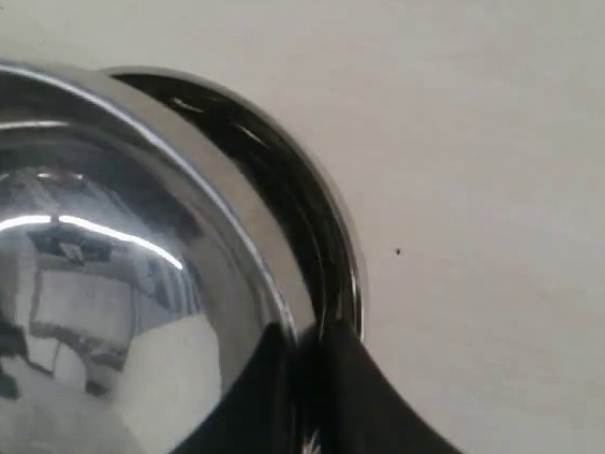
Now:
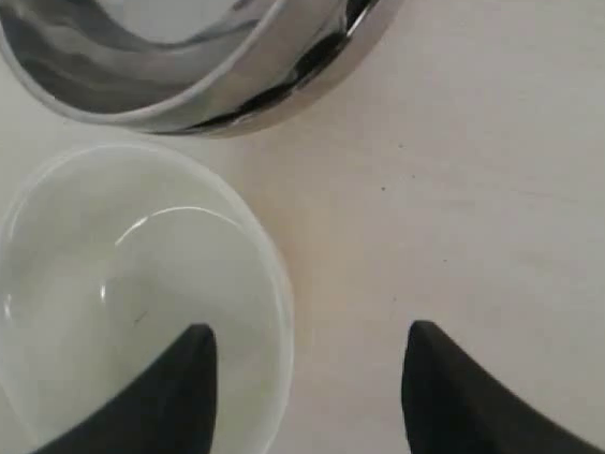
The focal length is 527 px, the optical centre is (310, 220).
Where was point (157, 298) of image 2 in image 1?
out of view
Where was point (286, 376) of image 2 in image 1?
out of view
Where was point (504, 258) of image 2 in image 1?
out of view
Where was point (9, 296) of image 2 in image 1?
out of view
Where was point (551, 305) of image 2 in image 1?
out of view
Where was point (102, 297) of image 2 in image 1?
out of view
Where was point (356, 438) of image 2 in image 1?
out of view
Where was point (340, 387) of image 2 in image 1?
out of view
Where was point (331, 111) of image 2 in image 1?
hidden
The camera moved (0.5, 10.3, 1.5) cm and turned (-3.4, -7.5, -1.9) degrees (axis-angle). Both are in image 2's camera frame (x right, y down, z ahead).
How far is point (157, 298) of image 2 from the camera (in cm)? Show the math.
Match in image 1: out of view, so can't triangulate
Estimated depth: about 24.4 cm
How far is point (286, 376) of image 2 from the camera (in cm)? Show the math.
Match in image 1: out of view, so can't triangulate
Estimated depth: about 21.9 cm
